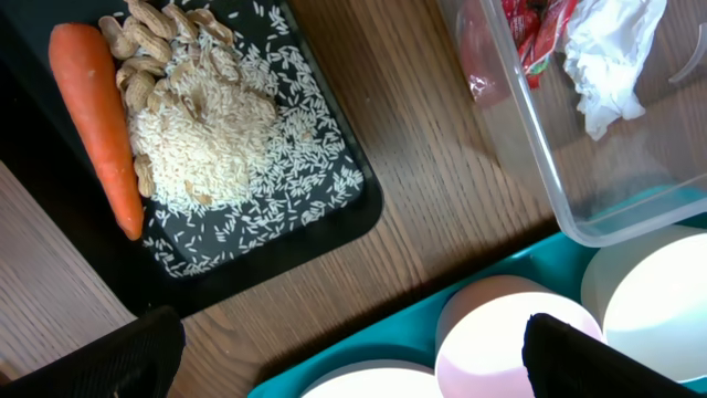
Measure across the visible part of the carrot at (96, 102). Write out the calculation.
Physical span ≈ 12.3 cm
Edges: (66, 24), (142, 221)
Span in pixels = sqrt((142 - 66)^2 + (221 - 24)^2) = 211 px
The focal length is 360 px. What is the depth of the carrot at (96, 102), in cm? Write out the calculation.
Depth = focal length * physical span / span in pixels = 360 * 12.3 / 211 = 21.0 cm
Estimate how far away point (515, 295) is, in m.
0.238
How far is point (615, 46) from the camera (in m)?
0.209
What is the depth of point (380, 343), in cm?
29.8
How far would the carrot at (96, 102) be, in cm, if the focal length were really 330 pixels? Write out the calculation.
Depth = focal length * physical span / span in pixels = 330 * 12.3 / 211 = 19.2 cm
